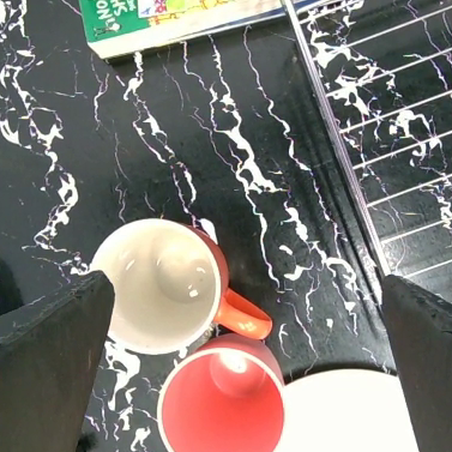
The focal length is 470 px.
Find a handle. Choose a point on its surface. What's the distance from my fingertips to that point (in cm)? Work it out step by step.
Where the fingertips would meet: pixel (247, 281), depth ≈ 14.9 cm
Handle: pixel (240, 314), depth ≈ 29.3 cm
Forward = object depth - fingertip depth = 29.3 - 14.9 = 14.4 cm
Right of the fingertips ≈ -0.6 cm
Down from the fingertips ≈ 4.0 cm
Total distance = √(forward² + right² + down²) = √(14.4² + (-0.6)² + 4.0²) = 15.0 cm
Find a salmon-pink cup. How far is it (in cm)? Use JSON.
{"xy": [221, 401], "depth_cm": 36.0}
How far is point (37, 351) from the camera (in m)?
0.095
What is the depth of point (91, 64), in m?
0.398
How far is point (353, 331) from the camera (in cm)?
37.4
